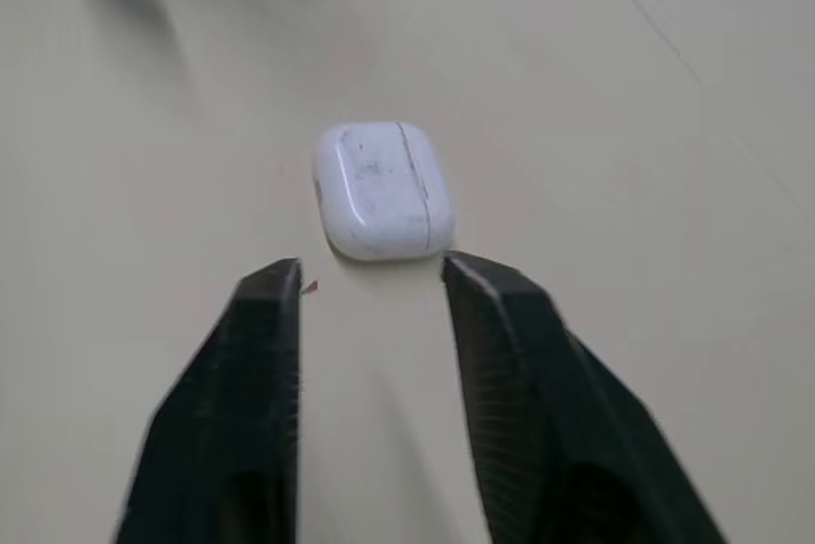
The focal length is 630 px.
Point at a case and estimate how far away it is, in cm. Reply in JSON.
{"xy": [382, 190], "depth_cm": 19.7}
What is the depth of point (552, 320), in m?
0.071
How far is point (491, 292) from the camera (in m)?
0.077
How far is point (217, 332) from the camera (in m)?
0.074
